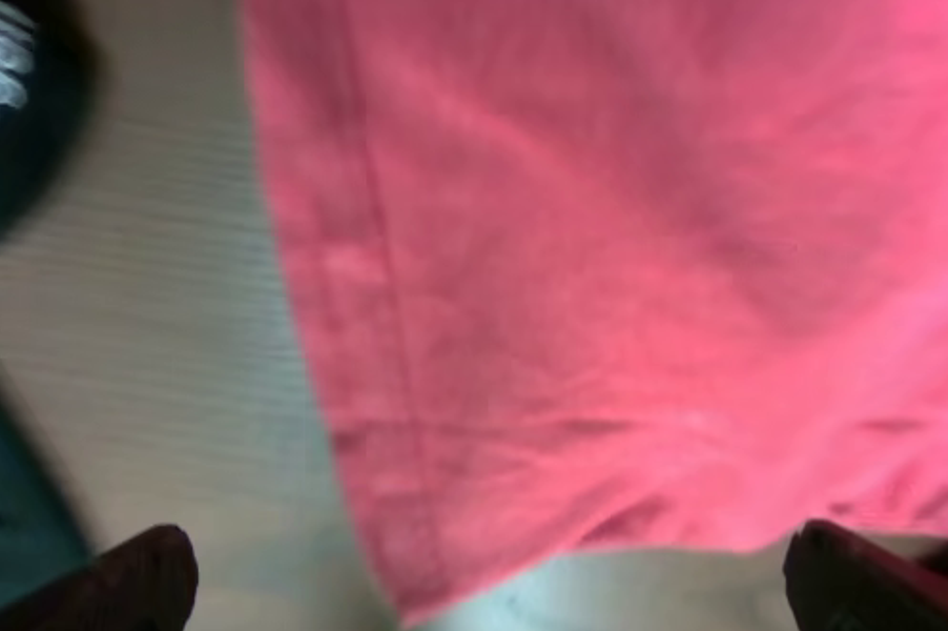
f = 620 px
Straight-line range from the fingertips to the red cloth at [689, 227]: 12.2 centimetres.
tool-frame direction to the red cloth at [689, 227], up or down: Up.
